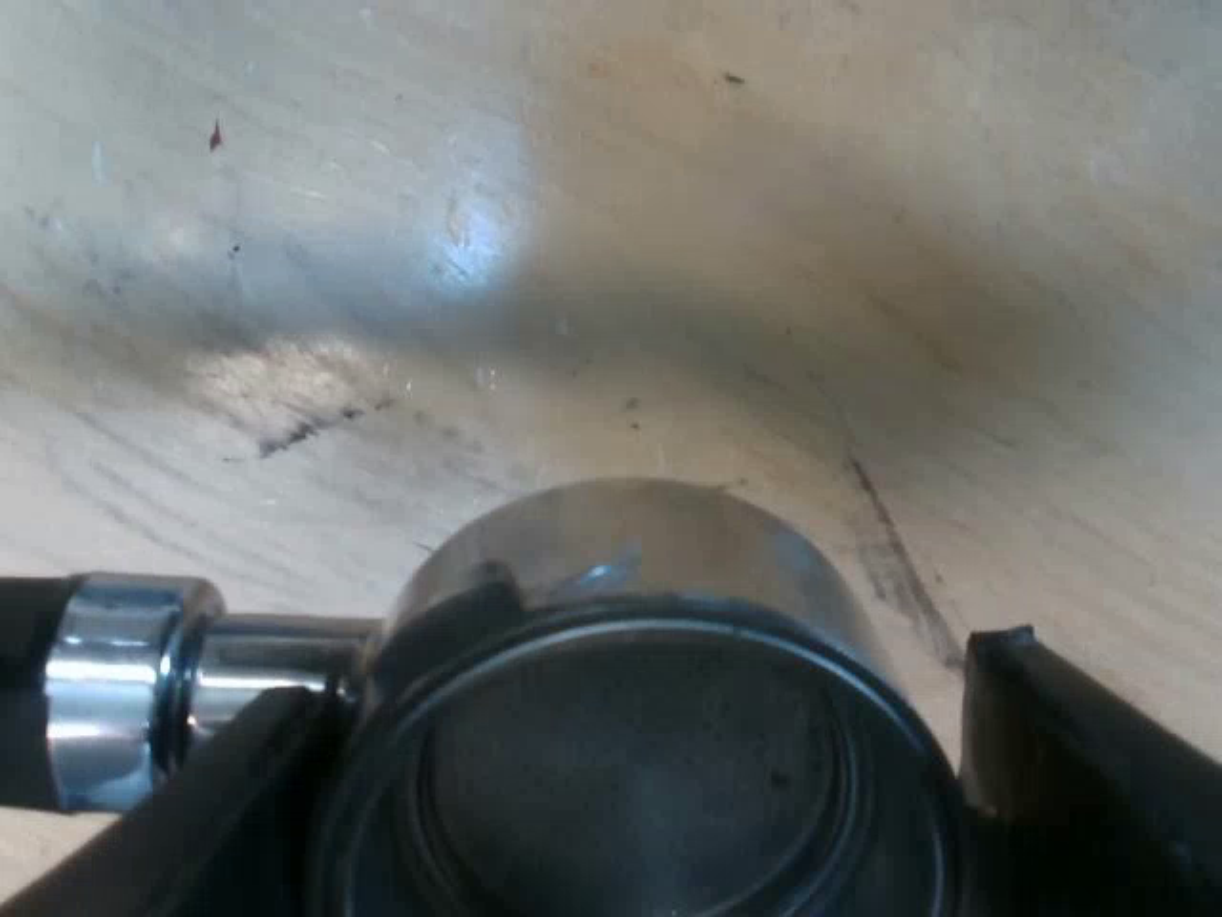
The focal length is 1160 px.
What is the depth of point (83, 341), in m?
0.248
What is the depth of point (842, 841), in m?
0.125
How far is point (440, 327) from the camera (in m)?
0.247
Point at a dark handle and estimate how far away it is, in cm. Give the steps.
Location: (31, 602)
Edges: (39, 579), (39, 807)
Size in the image = 807 - 579 = 228 px
Real size ≈ 2.4 cm
Depth = focal length × real size / size in the image = 1160 × 2.4 / 228 = 12.2 cm
